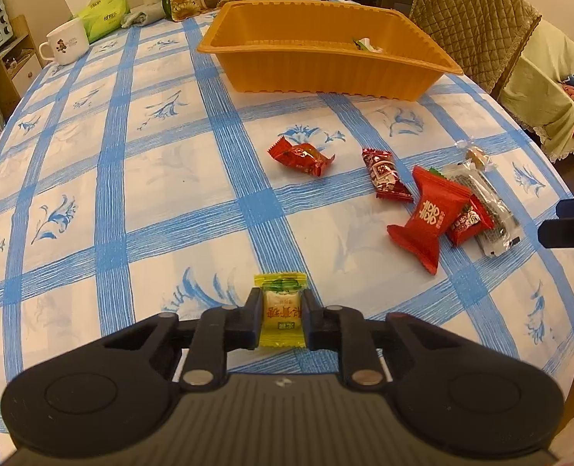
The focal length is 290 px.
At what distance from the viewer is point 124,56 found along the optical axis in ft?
1.204

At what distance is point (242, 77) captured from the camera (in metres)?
0.262

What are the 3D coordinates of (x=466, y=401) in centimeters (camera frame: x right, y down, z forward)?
(3.9, 3.7, 4.6)

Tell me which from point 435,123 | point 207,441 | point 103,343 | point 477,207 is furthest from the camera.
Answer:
point 435,123

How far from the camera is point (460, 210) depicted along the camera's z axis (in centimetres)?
18.4

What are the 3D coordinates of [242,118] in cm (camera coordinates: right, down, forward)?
(-4.4, -11.1, 26.3)

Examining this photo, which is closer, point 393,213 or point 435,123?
point 393,213

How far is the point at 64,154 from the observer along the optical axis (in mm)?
244

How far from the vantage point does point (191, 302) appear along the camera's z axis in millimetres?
172

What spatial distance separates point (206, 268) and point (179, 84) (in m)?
0.249

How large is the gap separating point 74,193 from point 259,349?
0.218 meters

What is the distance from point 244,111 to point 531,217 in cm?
31.6

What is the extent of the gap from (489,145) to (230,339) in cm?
33.8

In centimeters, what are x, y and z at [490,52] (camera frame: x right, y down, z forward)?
(58.6, -50.8, 54.7)

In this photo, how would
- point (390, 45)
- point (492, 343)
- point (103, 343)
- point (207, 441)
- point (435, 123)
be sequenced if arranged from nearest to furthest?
point (207, 441) < point (103, 343) < point (492, 343) < point (435, 123) < point (390, 45)

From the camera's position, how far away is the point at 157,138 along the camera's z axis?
24.9cm

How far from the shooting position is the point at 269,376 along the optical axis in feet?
0.203

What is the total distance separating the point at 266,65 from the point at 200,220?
6.51 inches

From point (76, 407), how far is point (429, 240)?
0.201 metres

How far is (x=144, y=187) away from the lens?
21.9 cm

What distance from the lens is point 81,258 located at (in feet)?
0.599

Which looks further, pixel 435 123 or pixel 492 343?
pixel 435 123

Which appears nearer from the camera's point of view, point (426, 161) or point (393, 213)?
point (393, 213)
